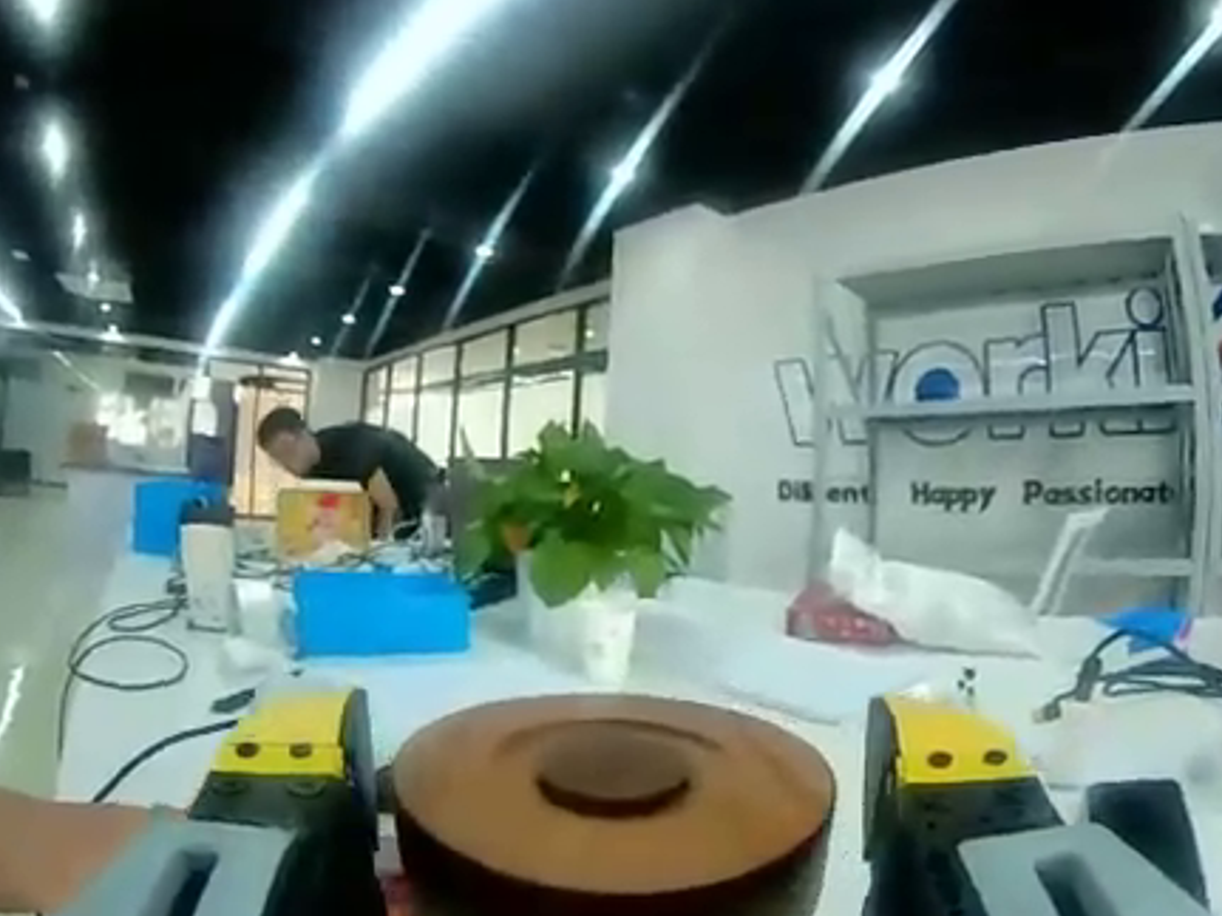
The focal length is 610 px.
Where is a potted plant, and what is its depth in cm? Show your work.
Position in the image: (596, 523)
Edge pixels: (490, 482), (660, 585)
Apparent size = √((660 − 490)² + (585 − 482)²) = 199 px
Real size ≈ 27.5 cm
Depth = focal length × real size ÷ apparent size = 610 × 27.5 ÷ 199 = 84.3 cm
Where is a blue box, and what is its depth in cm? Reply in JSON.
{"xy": [350, 611], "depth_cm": 62.9}
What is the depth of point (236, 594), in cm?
54.3
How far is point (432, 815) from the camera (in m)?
0.07
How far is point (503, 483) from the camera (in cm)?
83.7
